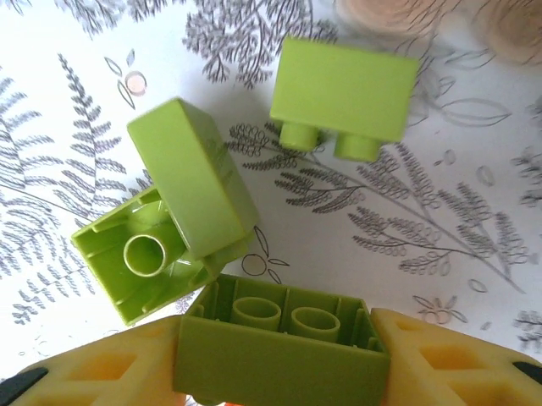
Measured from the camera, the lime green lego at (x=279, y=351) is 6.9 centimetres away.
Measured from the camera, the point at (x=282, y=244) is 11.3 centimetres away.
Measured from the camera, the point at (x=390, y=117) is 7.6 centimetres away.
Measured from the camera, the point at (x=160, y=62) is 10.9 centimetres away.
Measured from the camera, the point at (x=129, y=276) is 10.6 centimetres away.
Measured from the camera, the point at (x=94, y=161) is 11.4 centimetres away.
